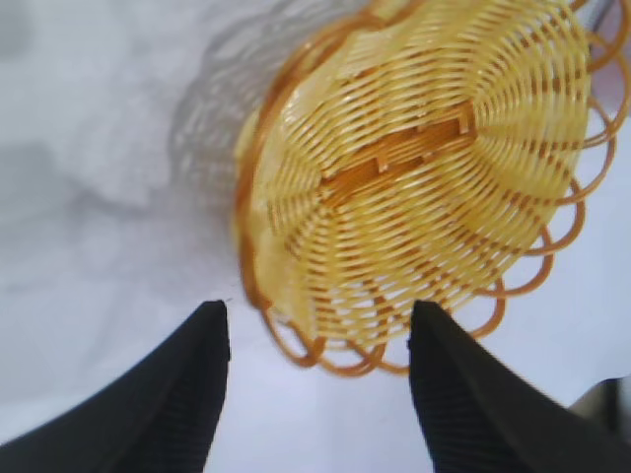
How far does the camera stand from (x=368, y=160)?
0.628 ft

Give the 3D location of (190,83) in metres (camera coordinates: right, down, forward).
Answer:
(-0.044, -0.047, 0.170)

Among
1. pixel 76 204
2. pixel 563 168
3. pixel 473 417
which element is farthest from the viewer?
pixel 563 168

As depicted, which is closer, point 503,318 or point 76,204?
point 76,204

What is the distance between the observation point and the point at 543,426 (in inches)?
2.85

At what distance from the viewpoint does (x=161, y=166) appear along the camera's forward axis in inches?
6.75

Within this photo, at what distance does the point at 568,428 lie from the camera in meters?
0.07

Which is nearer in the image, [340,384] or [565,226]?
[340,384]

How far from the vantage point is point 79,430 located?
7.0 centimetres

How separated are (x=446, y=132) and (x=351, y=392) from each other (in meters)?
0.13

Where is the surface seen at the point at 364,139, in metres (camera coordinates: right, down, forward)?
(0.016, -0.031, 0.188)

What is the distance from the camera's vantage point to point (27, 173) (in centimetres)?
15.1

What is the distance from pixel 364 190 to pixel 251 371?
8.7 cm

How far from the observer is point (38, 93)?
0.15 metres

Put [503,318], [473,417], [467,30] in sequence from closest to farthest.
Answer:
[473,417], [467,30], [503,318]

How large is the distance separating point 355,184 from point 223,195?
0.05 m

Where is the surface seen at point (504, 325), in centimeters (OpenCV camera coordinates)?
(10.8, 6.1, 30.4)

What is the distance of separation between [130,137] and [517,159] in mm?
151

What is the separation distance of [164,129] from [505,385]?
0.13 metres

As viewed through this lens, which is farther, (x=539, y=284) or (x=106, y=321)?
(x=539, y=284)

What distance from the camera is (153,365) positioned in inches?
3.53

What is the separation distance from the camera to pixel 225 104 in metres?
0.18

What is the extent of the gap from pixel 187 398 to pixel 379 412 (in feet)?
0.61
